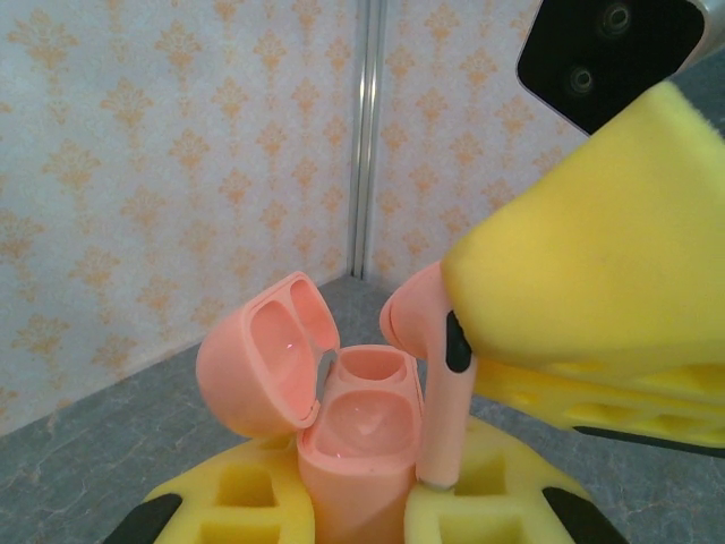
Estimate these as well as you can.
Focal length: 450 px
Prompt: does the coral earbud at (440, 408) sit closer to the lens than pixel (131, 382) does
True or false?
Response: true

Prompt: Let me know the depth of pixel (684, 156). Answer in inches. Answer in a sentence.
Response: Relative to the camera, pixel (684, 156) sits at a depth of 1.9 inches.

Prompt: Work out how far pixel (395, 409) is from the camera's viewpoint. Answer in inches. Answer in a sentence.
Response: In this image, the depth of pixel (395, 409) is roughly 3.1 inches.

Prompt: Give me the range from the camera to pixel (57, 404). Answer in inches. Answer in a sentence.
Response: The picture puts pixel (57, 404) at a depth of 21.5 inches.

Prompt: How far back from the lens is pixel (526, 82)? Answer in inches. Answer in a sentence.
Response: The scene depth at pixel (526, 82) is 5.4 inches.

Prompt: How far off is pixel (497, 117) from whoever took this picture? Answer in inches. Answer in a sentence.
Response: From the viewpoint of this photo, pixel (497, 117) is 26.8 inches away.

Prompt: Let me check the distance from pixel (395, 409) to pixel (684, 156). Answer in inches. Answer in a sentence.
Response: Pixel (684, 156) lies at a distance from pixel (395, 409) of about 2.2 inches.

